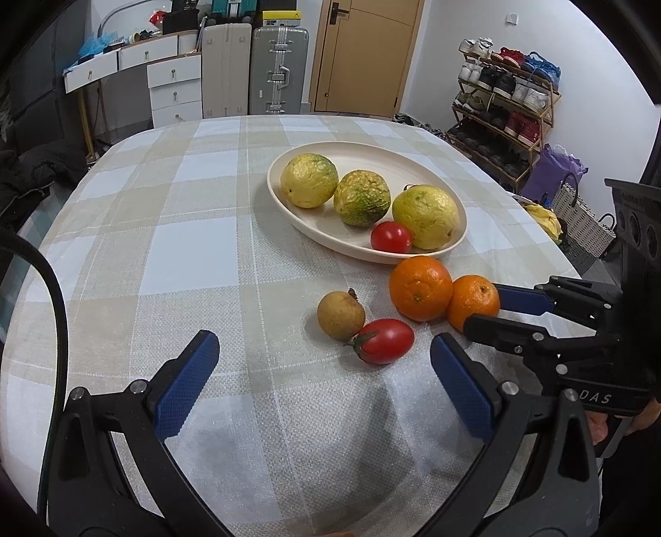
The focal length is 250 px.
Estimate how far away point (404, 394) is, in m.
0.150
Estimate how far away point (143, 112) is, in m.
1.681
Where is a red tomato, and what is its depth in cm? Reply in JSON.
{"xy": [385, 340], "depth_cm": 14.9}
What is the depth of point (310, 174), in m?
0.230
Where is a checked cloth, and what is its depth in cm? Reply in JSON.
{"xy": [197, 231], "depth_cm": 23.1}
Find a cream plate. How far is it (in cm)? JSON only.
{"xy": [372, 152], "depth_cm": 35.9}
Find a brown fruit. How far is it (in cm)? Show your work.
Position in the image: (340, 314)
Edges: (324, 295), (355, 334)
Size in the image = √((355 - 324)² + (334 - 295)²) = 50 px
Real size ≈ 3.3 cm
Depth = focal length · real size / size in the image = 250 · 3.3 / 50 = 16.5 cm
